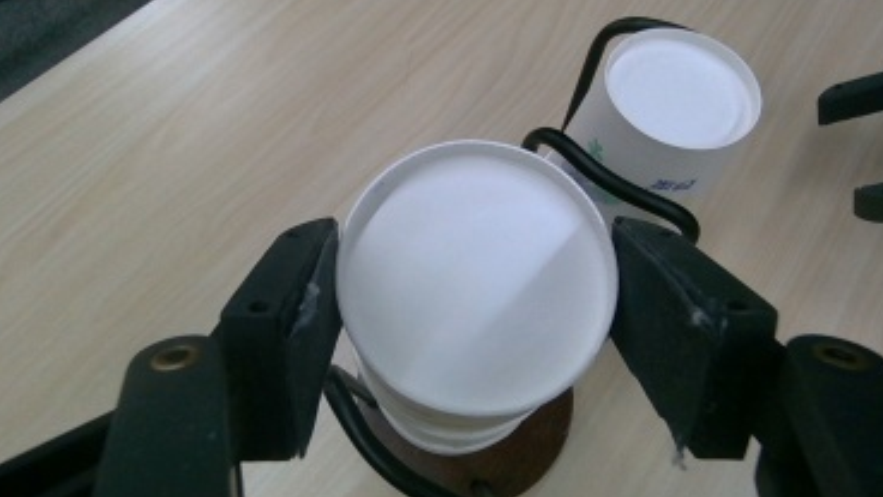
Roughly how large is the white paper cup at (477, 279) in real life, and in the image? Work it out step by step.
True span ~ 5.1 cm
Edges: (360, 367), (587, 197)
Apparent span = sqrt((587 - 360)**2 + (367 - 197)**2) = 284 px
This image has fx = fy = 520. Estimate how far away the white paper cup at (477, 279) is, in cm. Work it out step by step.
Distance from the camera = focal length * true span / apparent span = 520 * 5.1 / 284 = 9.3 cm
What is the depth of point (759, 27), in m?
0.382
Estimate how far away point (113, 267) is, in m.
0.295
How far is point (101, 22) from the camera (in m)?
1.240
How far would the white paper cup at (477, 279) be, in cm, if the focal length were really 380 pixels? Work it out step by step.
Distance from the camera = focal length * true span / apparent span = 380 * 5.1 / 284 = 6.8 cm
